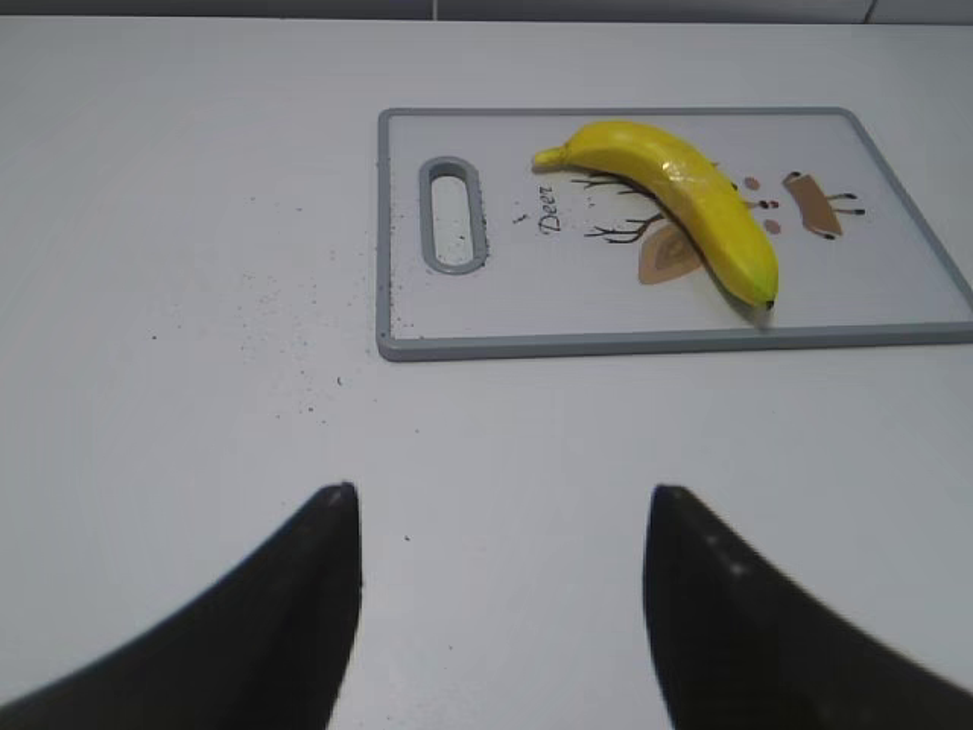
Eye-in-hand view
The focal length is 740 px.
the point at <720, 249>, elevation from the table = 1.1 inches
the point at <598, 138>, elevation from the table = 1.2 inches
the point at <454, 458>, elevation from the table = 0.0 inches
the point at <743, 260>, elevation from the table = 1.3 inches
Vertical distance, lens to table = 13.0 inches
